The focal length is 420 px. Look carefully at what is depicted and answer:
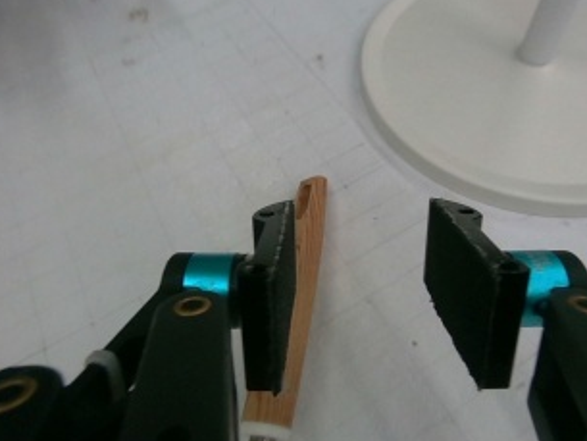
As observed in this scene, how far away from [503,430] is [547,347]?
113 millimetres

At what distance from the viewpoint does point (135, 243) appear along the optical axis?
223mm

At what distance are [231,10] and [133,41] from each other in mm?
76

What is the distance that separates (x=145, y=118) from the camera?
0.27 metres

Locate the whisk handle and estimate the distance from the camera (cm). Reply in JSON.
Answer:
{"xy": [308, 268], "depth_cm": 18.7}

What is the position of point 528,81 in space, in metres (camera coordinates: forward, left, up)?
(0.225, -0.131, 0.078)

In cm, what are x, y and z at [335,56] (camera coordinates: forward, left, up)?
(27.7, -2.9, 10.9)

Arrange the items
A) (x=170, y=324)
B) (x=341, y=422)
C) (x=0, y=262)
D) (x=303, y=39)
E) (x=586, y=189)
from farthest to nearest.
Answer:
(x=303, y=39), (x=0, y=262), (x=586, y=189), (x=341, y=422), (x=170, y=324)

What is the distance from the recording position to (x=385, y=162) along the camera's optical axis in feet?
0.74

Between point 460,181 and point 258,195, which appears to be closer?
point 460,181

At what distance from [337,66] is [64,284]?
203 millimetres

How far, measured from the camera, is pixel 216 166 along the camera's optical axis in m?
0.24

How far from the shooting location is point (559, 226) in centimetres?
19.3

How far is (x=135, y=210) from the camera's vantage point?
234mm

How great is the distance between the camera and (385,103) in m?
0.23

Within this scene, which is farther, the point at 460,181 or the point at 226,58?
the point at 226,58

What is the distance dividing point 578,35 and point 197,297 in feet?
0.92

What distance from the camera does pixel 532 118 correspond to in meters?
0.21
